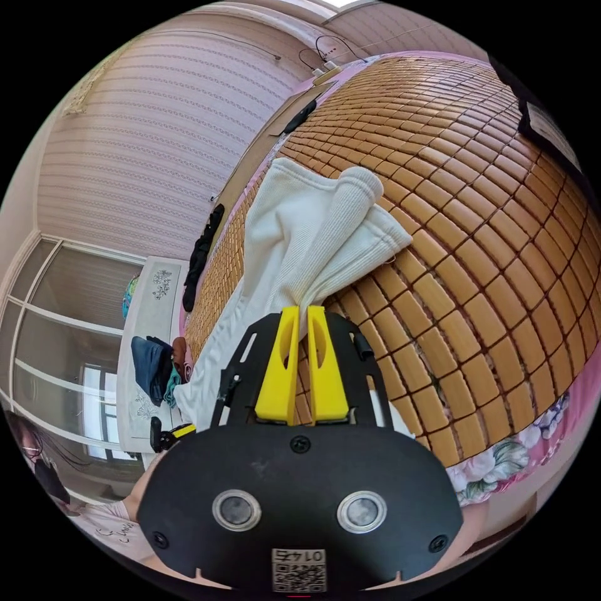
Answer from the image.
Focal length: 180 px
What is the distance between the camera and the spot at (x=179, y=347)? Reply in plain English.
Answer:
From the lens, the spot at (x=179, y=347) is about 76.3 centimetres away.
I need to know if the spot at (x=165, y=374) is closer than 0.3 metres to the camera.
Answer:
No
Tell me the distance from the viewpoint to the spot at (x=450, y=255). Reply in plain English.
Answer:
The range from the camera to the spot at (x=450, y=255) is 10.7 centimetres.
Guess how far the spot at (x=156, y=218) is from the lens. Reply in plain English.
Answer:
In this image, the depth of the spot at (x=156, y=218) is roughly 120.0 centimetres.
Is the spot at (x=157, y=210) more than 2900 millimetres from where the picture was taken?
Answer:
No
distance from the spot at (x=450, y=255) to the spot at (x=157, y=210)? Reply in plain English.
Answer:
A string stretched from the spot at (x=450, y=255) to the spot at (x=157, y=210) would measure 199.2 centimetres.
